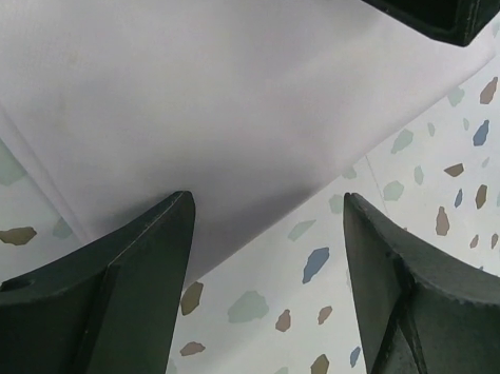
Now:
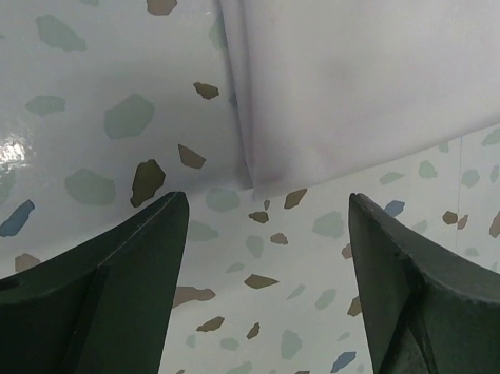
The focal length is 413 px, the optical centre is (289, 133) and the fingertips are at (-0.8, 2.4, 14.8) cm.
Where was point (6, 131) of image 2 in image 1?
out of view
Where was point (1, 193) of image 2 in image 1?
out of view
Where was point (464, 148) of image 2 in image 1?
[373, 164]
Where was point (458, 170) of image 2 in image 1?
[376, 188]
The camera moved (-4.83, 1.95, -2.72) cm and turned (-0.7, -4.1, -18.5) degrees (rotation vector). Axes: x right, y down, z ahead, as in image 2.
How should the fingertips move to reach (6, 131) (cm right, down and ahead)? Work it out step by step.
Match in image 1: out of view, so can't triangulate
Depth ≈ 13.6 cm
Right of the camera ≈ -9.5 cm
Down from the camera ≈ -0.1 cm
From the fingertips = (right, down, depth) − fingertips = (-9.5, -0.1, 13.6) − (-0.8, 2.4, 14.8) = (-8.7, -2.5, -1.2) cm
If I closed now, would that point be between the fingertips? no
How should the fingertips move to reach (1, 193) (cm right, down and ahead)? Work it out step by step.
Match in image 1: out of view, so can't triangulate
Depth ≈ 14.2 cm
Right of the camera ≈ -10.1 cm
Down from the camera ≈ 2.1 cm
From the fingertips = (right, down, depth) − fingertips = (-10.1, 2.1, 14.2) − (-0.8, 2.4, 14.8) = (-9.3, -0.3, -0.6) cm
If I closed now, would that point be between the fingertips? no
